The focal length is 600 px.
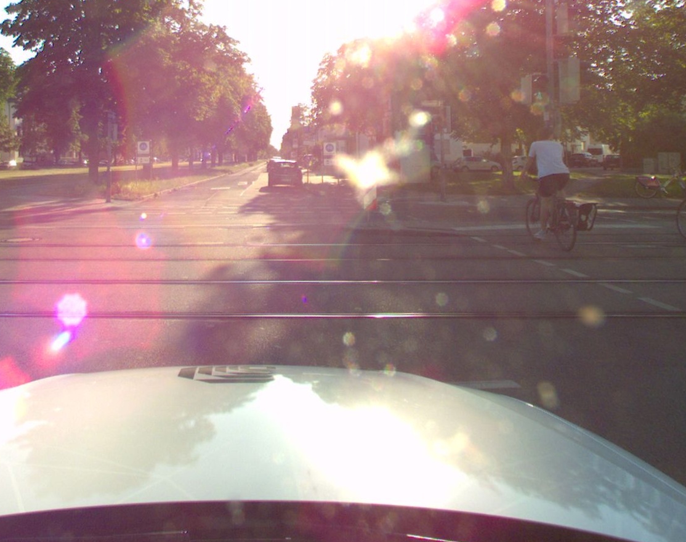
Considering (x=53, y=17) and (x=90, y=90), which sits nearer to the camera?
(x=53, y=17)

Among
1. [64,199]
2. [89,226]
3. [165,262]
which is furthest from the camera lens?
[64,199]

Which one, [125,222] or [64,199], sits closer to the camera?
[125,222]

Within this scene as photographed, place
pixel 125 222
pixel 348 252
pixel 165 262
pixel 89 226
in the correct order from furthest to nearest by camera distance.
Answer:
pixel 125 222 → pixel 89 226 → pixel 348 252 → pixel 165 262

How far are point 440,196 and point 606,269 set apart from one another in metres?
14.5

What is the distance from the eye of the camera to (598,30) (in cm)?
2072

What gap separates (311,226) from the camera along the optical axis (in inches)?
502

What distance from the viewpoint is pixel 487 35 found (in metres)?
20.6

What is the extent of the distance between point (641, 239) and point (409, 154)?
1785 cm

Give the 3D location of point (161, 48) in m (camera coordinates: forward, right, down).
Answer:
(25.70, -8.45, -10.07)

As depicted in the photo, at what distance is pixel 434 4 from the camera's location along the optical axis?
2352 centimetres

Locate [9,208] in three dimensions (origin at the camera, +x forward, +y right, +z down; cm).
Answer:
(1715, -1044, -171)

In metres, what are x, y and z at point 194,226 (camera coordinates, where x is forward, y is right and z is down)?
(12.76, -3.26, -0.89)

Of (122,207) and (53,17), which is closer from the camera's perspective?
(122,207)

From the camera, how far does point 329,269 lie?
7.80 meters

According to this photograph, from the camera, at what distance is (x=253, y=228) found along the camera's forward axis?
1225cm

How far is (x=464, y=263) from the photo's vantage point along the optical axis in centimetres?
848

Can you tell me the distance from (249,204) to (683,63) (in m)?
14.9

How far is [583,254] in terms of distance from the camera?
9.62m

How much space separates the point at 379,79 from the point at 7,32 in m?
18.2

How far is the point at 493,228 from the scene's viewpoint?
12386 mm

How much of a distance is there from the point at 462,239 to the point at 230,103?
47.4 meters

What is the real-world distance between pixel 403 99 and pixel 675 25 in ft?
34.4
